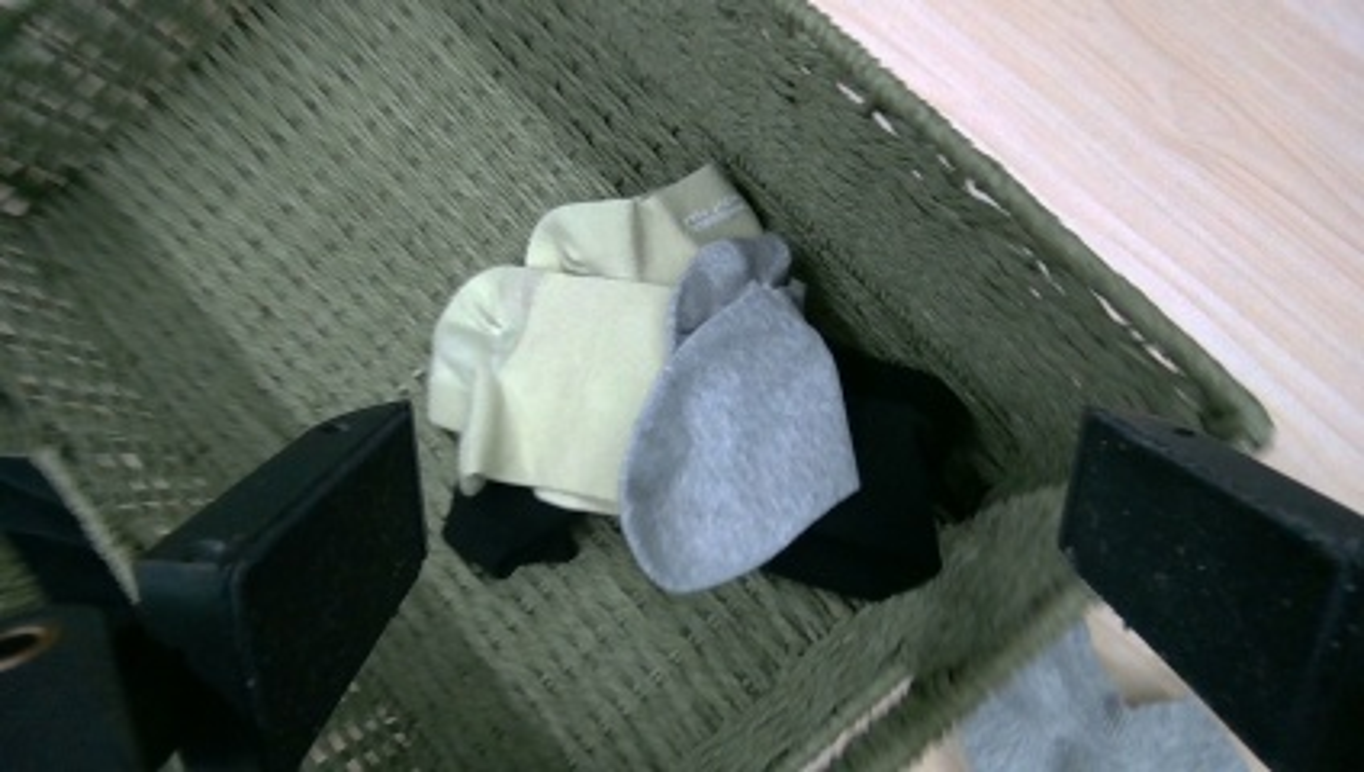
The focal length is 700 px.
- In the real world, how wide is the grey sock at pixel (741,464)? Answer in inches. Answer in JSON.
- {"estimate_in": 2.6}
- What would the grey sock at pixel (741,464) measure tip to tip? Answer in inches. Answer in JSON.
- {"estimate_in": 4.0}
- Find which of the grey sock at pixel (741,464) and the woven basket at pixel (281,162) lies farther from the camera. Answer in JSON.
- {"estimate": "woven basket"}
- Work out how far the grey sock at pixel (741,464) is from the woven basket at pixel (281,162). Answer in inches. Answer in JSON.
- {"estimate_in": 9.8}
